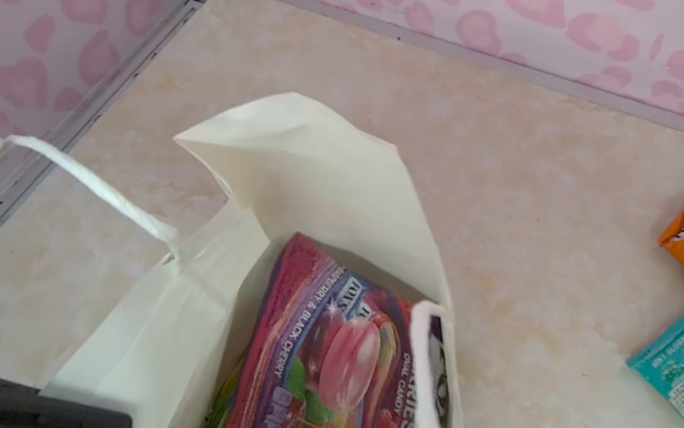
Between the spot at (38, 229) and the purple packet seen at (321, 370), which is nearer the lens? The purple packet seen at (321, 370)
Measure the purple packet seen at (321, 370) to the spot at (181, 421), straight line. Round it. 0.06 metres
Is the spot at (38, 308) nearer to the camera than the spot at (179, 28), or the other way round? The spot at (38, 308)
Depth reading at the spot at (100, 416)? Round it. 0.22 metres
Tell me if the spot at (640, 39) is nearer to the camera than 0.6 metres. Yes
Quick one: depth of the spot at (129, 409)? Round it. 0.23 metres
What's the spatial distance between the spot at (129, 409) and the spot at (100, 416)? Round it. 0.01 metres
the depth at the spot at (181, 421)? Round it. 0.24 metres
